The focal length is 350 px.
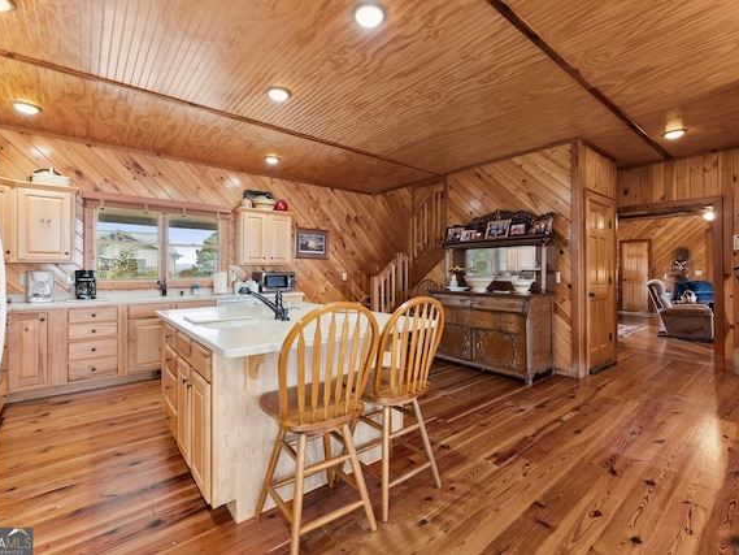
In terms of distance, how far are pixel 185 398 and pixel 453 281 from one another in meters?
3.78

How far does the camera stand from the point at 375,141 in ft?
13.5

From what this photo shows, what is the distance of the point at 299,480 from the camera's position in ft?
5.02

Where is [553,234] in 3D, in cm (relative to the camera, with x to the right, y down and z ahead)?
(213, -50, 414)

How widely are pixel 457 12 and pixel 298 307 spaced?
7.27 ft

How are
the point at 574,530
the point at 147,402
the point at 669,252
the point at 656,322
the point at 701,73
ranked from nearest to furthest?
the point at 574,530 → the point at 701,73 → the point at 147,402 → the point at 656,322 → the point at 669,252

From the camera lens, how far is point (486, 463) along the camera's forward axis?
229cm

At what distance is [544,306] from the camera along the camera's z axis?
4130 millimetres

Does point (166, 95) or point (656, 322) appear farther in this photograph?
point (656, 322)

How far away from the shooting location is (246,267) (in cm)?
519

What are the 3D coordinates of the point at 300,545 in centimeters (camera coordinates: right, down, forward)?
(-32, 122, 162)

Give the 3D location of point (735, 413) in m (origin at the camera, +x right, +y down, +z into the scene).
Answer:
(3.08, 1.15, 3.01)

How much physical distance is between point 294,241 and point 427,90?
3345mm

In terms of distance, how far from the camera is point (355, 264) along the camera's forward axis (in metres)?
6.40

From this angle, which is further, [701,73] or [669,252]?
[669,252]

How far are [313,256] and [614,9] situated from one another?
183 inches

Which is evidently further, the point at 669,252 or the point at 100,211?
the point at 669,252

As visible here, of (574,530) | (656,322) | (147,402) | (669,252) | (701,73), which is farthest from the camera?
(669,252)

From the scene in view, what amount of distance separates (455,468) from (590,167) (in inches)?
151

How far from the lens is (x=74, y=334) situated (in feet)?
11.7

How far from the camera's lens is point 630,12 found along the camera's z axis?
203 centimetres

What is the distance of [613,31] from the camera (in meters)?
2.20

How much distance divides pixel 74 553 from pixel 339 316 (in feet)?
5.65
